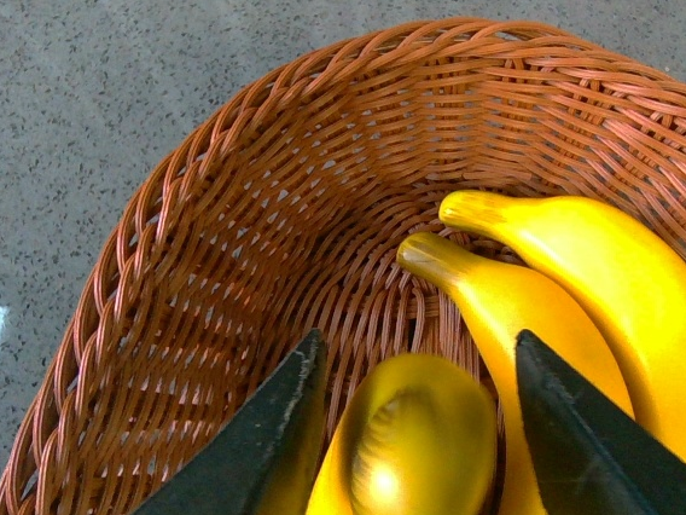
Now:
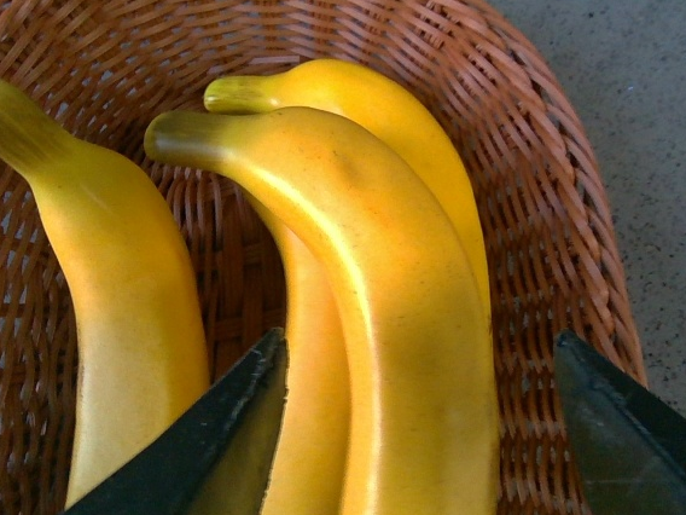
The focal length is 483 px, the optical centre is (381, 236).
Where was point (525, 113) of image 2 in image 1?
out of view
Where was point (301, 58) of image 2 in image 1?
[533, 177]
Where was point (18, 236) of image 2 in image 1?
[219, 330]
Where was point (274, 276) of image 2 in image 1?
hidden
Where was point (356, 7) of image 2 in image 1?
[620, 143]
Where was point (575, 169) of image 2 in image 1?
out of view
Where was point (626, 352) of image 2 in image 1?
out of view
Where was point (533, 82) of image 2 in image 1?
out of view
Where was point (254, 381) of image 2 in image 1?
on the gripper
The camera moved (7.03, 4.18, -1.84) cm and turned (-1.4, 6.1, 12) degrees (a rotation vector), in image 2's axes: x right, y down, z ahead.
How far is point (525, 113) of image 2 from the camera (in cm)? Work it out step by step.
Match in image 1: out of view, so can't triangulate
Estimated depth ~ 17.8 cm
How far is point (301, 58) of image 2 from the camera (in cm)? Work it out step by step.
Match in image 1: (533, 177)
Lens distortion: small
Without the rotation = (533, 177) rotated by (1.4, -6.1, -12) degrees = (463, 142)
Disparity in x = 463 - 301 = 162 px
Pixels from centre = 463 - 381 = 82 px
Depth = (focal length * move right - pixels from centre * move ahead) / disparity = (483 * 7.03 - 82 * (-1.84)) / 162 = (3395.49 - (-150.88)) / 162 = 3546.37 / 162 = 21.9 cm
